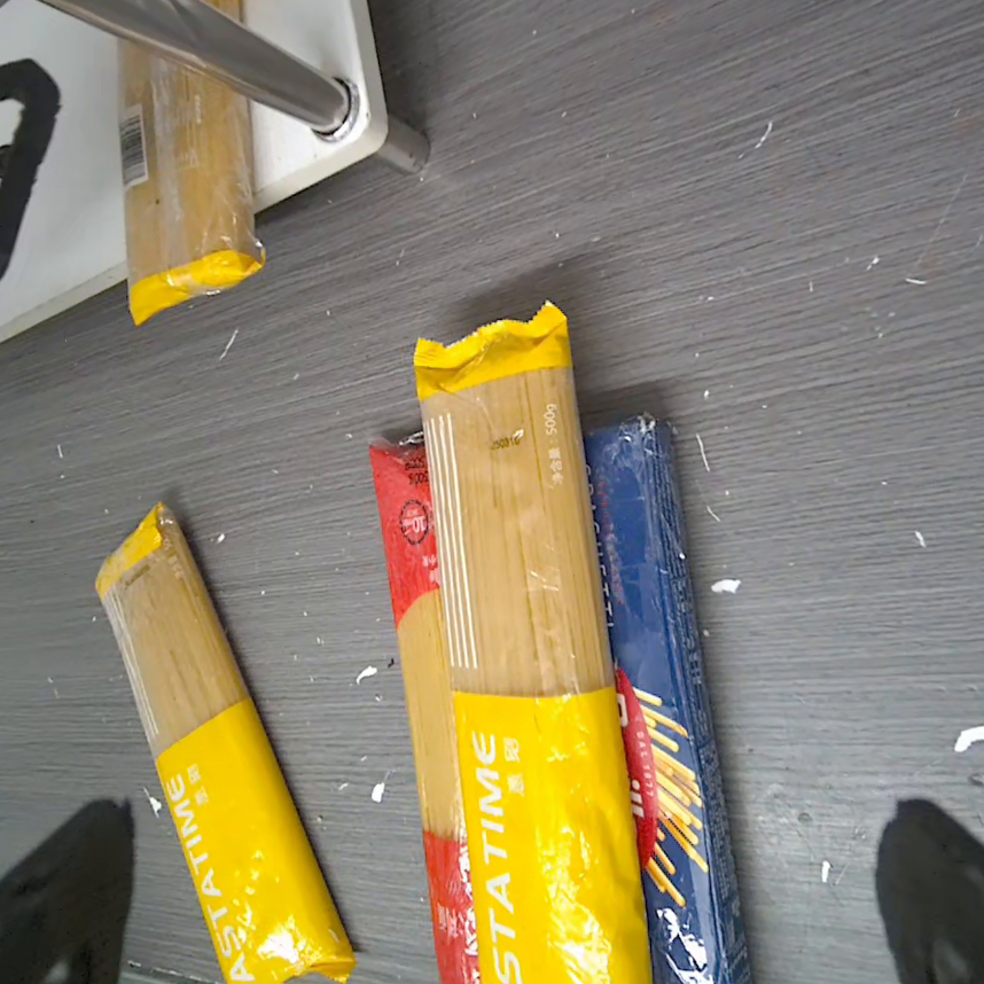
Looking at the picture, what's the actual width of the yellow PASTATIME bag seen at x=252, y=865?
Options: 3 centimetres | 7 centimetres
7 centimetres
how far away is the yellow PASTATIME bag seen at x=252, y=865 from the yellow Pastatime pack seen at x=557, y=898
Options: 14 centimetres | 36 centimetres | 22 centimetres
22 centimetres
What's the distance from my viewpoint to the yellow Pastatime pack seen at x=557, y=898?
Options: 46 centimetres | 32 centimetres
32 centimetres
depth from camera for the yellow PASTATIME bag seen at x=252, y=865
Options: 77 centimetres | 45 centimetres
45 centimetres
